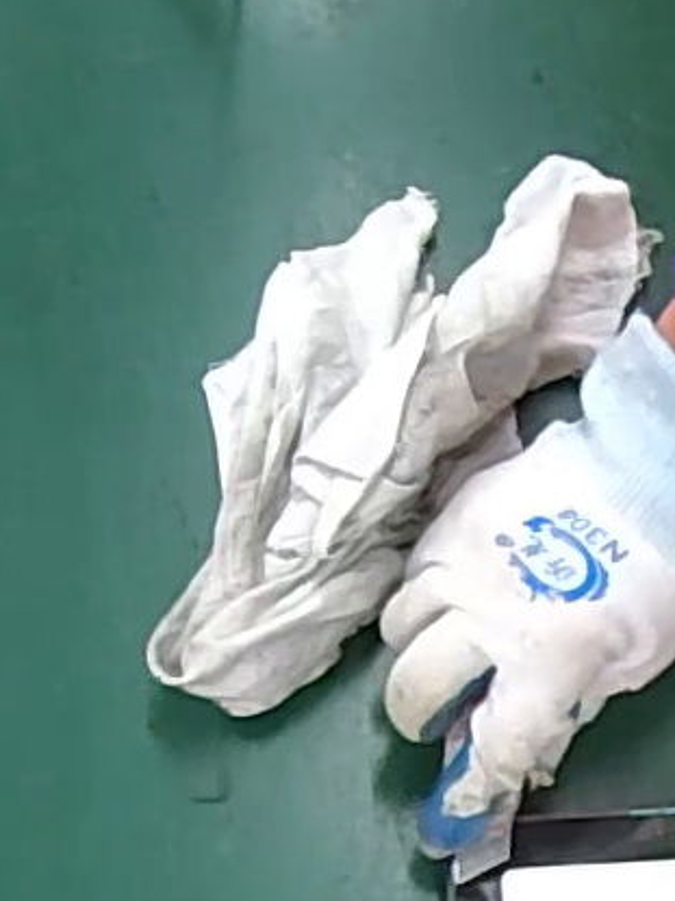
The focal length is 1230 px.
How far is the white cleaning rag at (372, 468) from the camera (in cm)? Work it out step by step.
Edge pixels: (579, 160), (151, 676)
Physical size: about 25.4 cm
Apparent size = sqrt((579 - 151)^2 + (676 - 160)^2) = 670 px
Distance from the camera = focal length * physical size / apparent size = 1230 * 25.4 / 670 = 46.6 cm
